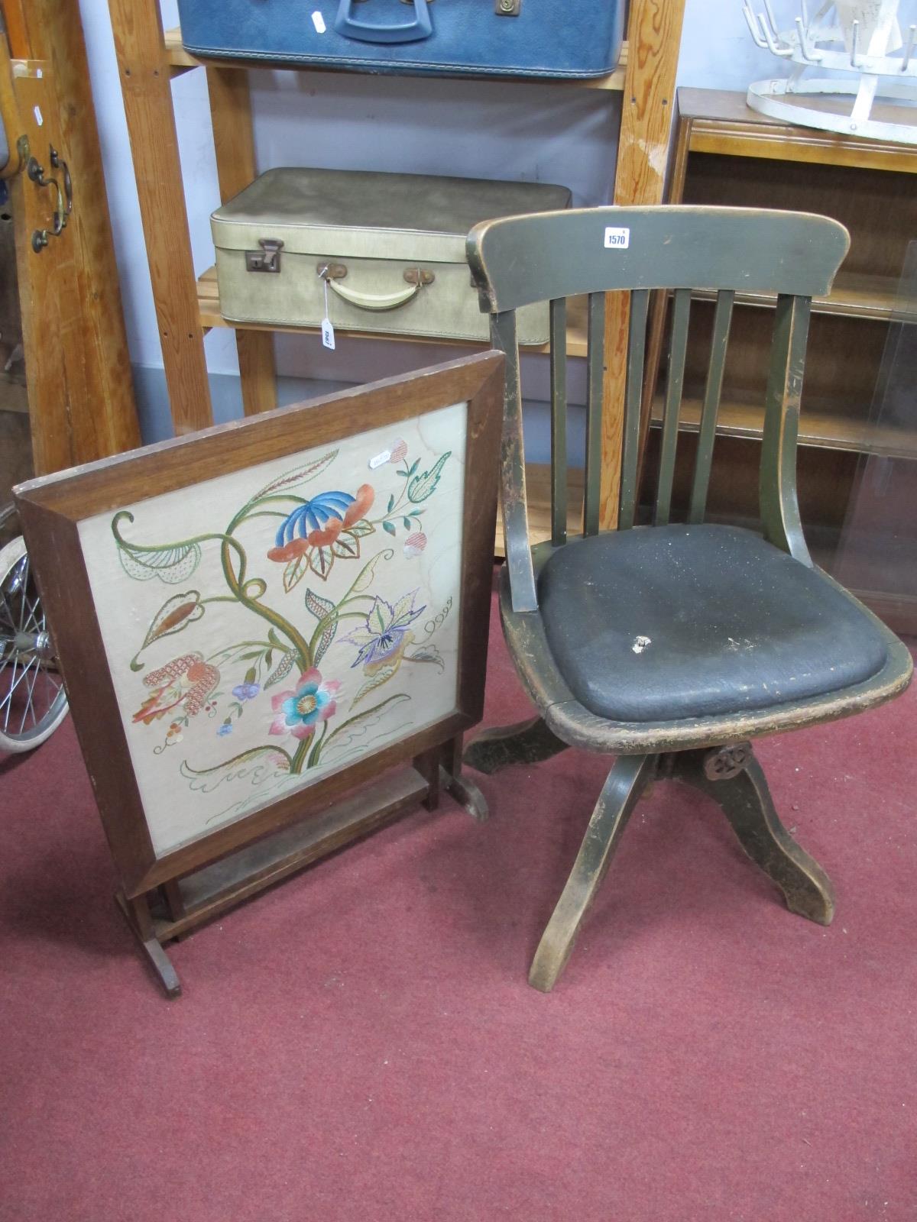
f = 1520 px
Out of point (320, 564) and the cream vinyl suitcase @ (364, 252), which is closer in?
a: point (320, 564) b: the cream vinyl suitcase @ (364, 252)
a: point (320, 564)
I need to know: is the oak frame of fire screen @ (269, 660) nearer the camera than point (525, 750) is?
a: Yes b: No
a: Yes
The chair backrest or point (890, 228), farther from camera?
a: point (890, 228) b: the chair backrest
a: point (890, 228)
Find the real distance, not the image one, between point (525, 750) and the cream vinyl suitcase @ (364, 252).
a: 0.76 meters b: 0.40 meters c: 1.46 meters d: 0.21 meters
a: 0.76 meters
Work out how far the floral embroidery panel is from the camera's viewpoint.
a: 1.78 meters b: 1.10 meters
a: 1.78 meters
